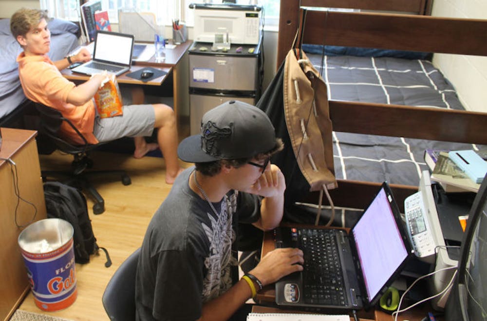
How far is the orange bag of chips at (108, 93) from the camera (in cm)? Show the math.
Edge pixels: (110, 74), (121, 115)
Real size ≈ 26.0 cm
Apparent size = sqrt((121 - 110)^2 + (115 - 74)^2) = 42 px
Focal length ≈ 480 px
Depth = focal length * real size / apparent size = 480 * 26.0 / 42 = 297.1 cm
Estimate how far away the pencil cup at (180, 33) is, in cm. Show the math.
Edge pixels: (180, 24), (180, 43)
Real size ≈ 14.6 cm
Apparent size = 43 - 24 = 19 px
Depth = focal length * real size / apparent size = 480 * 14.6 / 19 = 368.8 cm
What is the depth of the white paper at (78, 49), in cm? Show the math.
Edge pixels: (68, 54), (94, 47)
Real size ≈ 19.2 cm
Apparent size = sqrt((94 - 68)^2 + (54 - 47)^2) = 27 px
Depth = focal length * real size / apparent size = 480 * 19.2 / 27 = 341.3 cm
